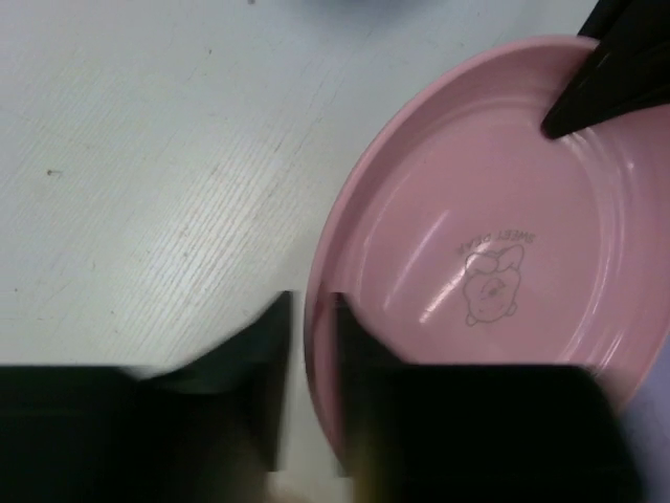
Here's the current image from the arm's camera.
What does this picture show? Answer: A pink dish with a cartoon animal outline rests on a pale surface, with blurry dark gripper jaws at the bottom and another dark object reaching in at the top right.
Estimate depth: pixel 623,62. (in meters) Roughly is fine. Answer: 0.14 meters.
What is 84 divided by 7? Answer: 84 divided by 7 is 12.
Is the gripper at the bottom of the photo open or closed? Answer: The gripper is open, with its two dark jaws set apart.
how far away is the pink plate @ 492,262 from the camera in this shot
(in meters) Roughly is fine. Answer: 0.19 meters.
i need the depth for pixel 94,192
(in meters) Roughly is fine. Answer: 0.30 meters.
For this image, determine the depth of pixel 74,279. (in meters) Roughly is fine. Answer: 0.30 meters.
